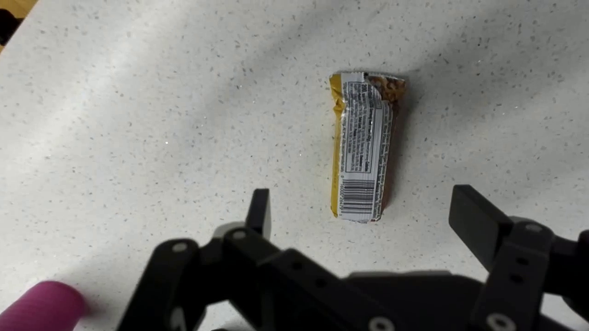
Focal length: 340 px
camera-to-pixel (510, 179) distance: 287 mm
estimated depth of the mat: no mat in view
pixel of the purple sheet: not in the image
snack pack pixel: (360, 152)
